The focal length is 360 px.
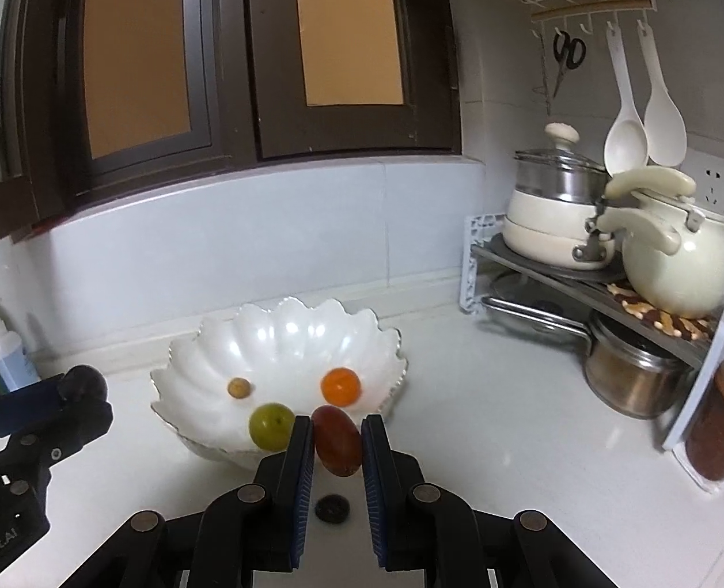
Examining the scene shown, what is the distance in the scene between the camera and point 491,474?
0.292 m

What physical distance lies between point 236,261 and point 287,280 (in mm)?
82

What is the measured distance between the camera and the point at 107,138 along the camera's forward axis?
46.3cm

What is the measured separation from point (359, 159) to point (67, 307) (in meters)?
0.512

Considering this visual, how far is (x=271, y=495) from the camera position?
0.074m

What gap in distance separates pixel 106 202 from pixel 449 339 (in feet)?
1.853

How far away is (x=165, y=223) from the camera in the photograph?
42.7 cm

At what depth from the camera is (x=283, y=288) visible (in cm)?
52.4

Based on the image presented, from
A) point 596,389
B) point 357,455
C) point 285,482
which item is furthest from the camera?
point 596,389

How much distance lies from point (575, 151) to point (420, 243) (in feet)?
0.961

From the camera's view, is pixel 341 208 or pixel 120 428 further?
pixel 341 208

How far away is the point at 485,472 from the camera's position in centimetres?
29.5

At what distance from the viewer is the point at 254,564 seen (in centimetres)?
5.8

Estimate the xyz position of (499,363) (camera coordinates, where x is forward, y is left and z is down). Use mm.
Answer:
(455, -190, 91)

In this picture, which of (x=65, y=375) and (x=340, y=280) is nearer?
(x=65, y=375)

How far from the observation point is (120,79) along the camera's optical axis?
42.9cm

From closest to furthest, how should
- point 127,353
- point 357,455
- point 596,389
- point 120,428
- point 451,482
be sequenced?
1. point 357,455
2. point 451,482
3. point 120,428
4. point 596,389
5. point 127,353

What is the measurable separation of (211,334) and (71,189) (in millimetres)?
371

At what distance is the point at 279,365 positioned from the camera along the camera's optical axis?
454mm

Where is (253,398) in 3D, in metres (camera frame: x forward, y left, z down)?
(0.394, 0.128, 0.123)

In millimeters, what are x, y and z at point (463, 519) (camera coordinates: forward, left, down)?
(64, -23, 48)

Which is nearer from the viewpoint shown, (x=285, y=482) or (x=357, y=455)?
(x=285, y=482)

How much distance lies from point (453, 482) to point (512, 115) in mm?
574
